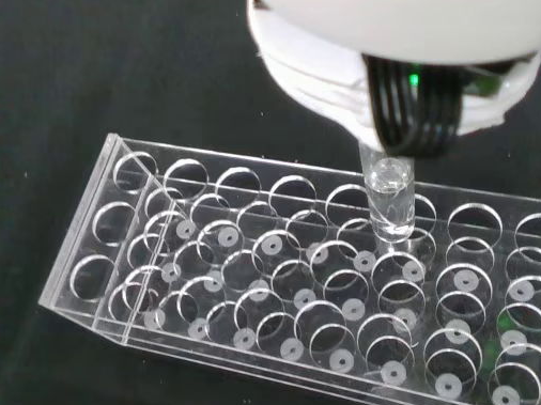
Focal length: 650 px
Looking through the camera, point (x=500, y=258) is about 298 millimeters away.
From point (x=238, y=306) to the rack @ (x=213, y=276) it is 21 millimeters.
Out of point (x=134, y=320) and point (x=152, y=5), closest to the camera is point (x=134, y=320).
